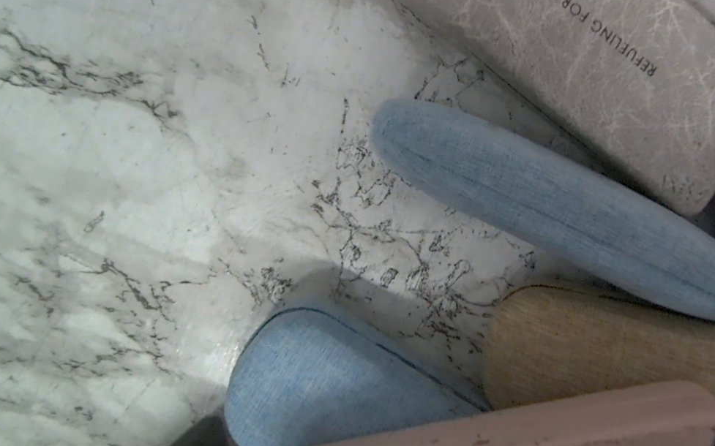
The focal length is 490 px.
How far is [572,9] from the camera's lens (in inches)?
6.64

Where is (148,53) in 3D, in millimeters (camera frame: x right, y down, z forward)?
(-84, -68, 221)

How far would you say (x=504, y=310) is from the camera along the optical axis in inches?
7.63

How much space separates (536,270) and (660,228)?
0.07 metres

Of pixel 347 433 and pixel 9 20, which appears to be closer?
pixel 347 433

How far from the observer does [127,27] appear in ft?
0.72

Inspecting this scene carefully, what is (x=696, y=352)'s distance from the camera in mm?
162

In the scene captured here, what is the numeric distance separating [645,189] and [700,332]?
0.176ft

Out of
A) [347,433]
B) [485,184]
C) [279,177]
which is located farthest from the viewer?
[279,177]

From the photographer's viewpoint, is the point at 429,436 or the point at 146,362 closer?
the point at 429,436

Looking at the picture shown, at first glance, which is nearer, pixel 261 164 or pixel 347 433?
pixel 347 433

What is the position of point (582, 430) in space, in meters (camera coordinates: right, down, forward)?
(0.068, 0.058, 0.144)

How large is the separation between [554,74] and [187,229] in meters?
0.17

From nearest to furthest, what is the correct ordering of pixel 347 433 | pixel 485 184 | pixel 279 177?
1. pixel 485 184
2. pixel 347 433
3. pixel 279 177

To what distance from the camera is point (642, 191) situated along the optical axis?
18.2 cm

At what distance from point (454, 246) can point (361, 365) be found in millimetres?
61

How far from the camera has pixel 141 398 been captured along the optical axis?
244 mm

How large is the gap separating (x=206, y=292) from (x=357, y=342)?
0.238ft

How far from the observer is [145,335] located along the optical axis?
24.0cm

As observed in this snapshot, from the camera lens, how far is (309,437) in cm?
20.5

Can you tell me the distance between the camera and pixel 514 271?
21.9 cm

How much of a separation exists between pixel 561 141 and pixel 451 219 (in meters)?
0.06

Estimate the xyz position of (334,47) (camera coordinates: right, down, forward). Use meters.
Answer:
(-0.009, -0.072, 0.213)
